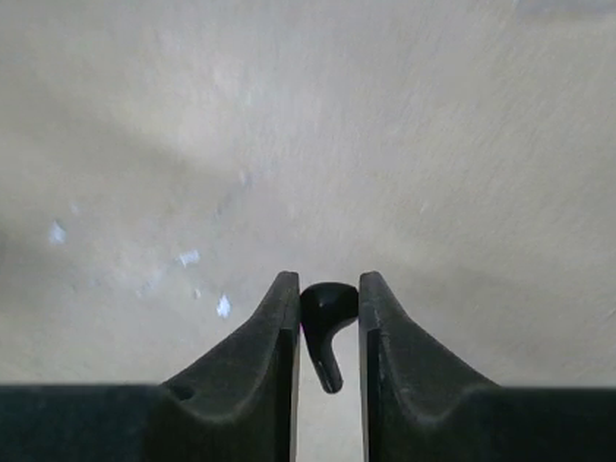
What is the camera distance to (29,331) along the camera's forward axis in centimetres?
23.2

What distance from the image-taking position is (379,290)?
0.417 feet

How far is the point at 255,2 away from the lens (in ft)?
0.633

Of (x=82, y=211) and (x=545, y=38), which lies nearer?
(x=545, y=38)

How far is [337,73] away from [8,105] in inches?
4.95

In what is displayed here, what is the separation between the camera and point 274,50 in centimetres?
19.4

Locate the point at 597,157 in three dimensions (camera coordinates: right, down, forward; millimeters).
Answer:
(92, -23, 176)

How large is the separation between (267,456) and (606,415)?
39mm

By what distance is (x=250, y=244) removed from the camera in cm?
20.6

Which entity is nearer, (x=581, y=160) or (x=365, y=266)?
(x=581, y=160)

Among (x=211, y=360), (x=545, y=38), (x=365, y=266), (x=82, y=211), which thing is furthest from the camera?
(x=82, y=211)

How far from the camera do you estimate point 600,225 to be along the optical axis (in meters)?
0.179

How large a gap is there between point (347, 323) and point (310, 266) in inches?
2.19

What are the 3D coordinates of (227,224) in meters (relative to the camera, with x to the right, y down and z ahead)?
(-0.029, -0.002, 0.207)

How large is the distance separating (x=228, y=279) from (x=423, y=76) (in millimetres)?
98

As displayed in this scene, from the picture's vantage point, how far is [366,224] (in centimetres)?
19.6

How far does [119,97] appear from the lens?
209 millimetres

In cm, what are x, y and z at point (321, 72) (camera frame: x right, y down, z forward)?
(0.4, -5.3, 19.2)

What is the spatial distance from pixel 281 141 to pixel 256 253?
41mm

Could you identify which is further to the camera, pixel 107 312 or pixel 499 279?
pixel 107 312

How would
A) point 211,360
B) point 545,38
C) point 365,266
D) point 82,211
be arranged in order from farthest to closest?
point 82,211 → point 365,266 → point 545,38 → point 211,360

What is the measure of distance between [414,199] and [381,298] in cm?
7.8

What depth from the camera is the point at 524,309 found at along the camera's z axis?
0.618ft
